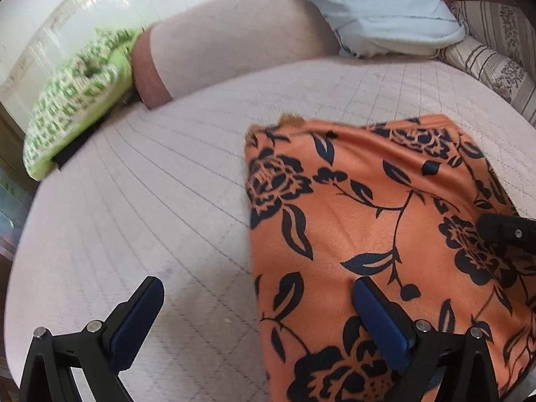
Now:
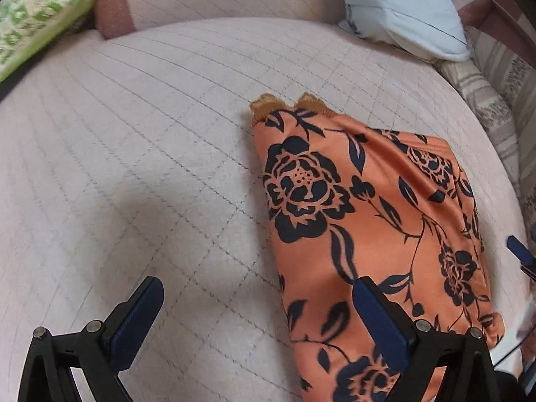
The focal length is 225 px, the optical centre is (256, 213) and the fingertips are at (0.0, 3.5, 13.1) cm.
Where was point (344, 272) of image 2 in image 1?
[295, 243]
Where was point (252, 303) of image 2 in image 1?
[241, 298]
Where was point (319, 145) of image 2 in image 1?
[285, 149]
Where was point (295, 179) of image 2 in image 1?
[260, 178]
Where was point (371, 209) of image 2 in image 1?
[333, 189]
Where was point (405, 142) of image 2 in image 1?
[388, 127]
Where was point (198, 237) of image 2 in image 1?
[205, 244]
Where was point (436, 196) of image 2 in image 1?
[427, 168]
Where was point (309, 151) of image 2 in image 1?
[274, 155]
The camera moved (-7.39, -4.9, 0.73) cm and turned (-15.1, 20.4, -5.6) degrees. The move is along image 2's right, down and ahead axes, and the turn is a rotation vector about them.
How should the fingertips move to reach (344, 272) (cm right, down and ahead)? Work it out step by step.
Match in image 1: (295, 243)
Lens distortion: small
With the camera's turn undone = (295, 243) rotated by (15.1, -20.4, 5.6) degrees = (214, 182)
Parallax in x = 214 − 344 = -130 px
Pixels from centre = 214 − 256 = -42 px
Depth = (focal length × move right − pixels from centre × move ahead) / parallax = (225 × (-7.39) − (-42) × 0.73) / (-130) = (-1662.75 − (-30.66)) / (-130) = -1632.09 / (-130) = 12.6 cm
Right of the camera ≈ 5.3 cm
Down from the camera ≈ 3.6 cm
Offset = (right, down, depth) − fingertips = (5.3, 3.6, 12.6) − (0.0, 3.5, 13.1) = (5.3, 0.1, -0.5) cm
Would closing now pinch that exact spot? no
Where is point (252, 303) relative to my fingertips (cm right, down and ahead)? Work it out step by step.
Match in image 1: (241, 298)
Lens distortion: small
With the camera's turn undone = (241, 298) rotated by (15.1, -20.4, 5.6) degrees = (152, 233)
Parallax in x = 152 − 252 = -100 px
Pixels from centre = 152 − 256 = -104 px
Depth = (focal length × move right − pixels from centre × move ahead) / parallax = (225 × (-7.39) − (-104) × 0.73) / (-100) = (-1662.75 − (-75.92)) / (-100) = -1586.83 / (-100) = 15.9 cm
Right of the camera ≈ -0.3 cm
Down from the camera ≈ 6.6 cm
Offset = (right, down, depth) − fingertips = (-0.3, 6.6, 15.9) − (0.0, 3.5, 13.1) = (-0.3, 3.1, 2.8) cm
Would closing now pinch that exact spot? no
